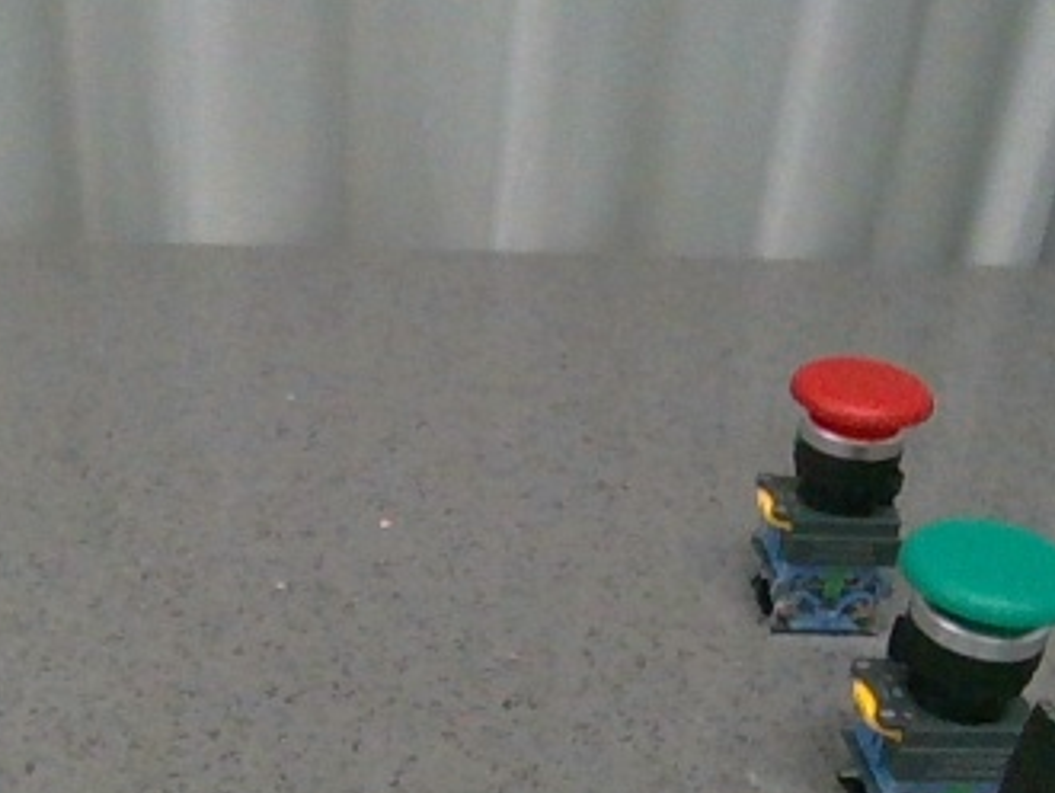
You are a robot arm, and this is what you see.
Prompt: With fingers that open to 7.7 cm, is the red button at (858, 398) too wide for the gripper to close around it? Answer yes or no.
Response: No

Prompt: Ignoring left and right, is the red button at (858, 398) up or down from the green button at (992, 573) in the picture?
Response: Up

